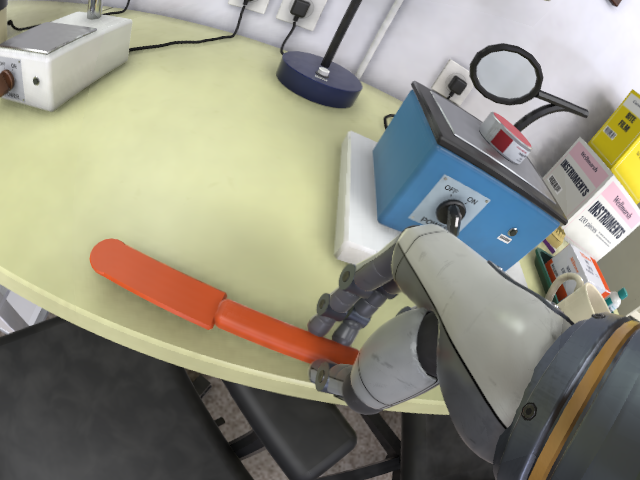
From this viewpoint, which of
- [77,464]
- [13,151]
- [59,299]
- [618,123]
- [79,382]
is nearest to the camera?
[59,299]

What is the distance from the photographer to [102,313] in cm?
16.8

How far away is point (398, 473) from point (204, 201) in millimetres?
923

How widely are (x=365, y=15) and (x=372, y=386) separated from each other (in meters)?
0.66

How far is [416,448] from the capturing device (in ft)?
1.62

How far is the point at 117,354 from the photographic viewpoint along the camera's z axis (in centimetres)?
38.2

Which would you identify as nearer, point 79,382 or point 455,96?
point 79,382

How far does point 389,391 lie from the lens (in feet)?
0.33

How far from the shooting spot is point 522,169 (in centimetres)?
26.8

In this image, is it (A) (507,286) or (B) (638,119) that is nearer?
(A) (507,286)

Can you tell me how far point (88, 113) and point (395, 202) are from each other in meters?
0.34

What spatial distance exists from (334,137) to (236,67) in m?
0.21

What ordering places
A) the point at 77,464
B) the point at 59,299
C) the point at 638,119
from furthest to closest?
the point at 638,119 > the point at 77,464 > the point at 59,299

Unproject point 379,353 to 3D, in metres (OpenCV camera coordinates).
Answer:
(0.020, 0.038, 0.099)

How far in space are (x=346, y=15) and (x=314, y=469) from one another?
1.995 ft

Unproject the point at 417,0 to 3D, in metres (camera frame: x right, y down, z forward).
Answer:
(0.195, -0.480, 0.483)

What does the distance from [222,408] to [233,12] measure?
101.6 cm

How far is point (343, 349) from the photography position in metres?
0.19

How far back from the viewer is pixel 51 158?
0.21m

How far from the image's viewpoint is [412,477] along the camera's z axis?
45.5cm

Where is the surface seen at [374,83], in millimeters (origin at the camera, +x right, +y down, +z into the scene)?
(121, -348, 636)

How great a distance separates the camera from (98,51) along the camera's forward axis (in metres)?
0.27

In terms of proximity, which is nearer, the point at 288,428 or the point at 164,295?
the point at 164,295
